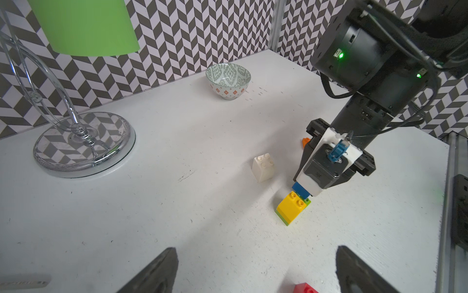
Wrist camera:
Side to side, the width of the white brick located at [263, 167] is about 0.04 metres.
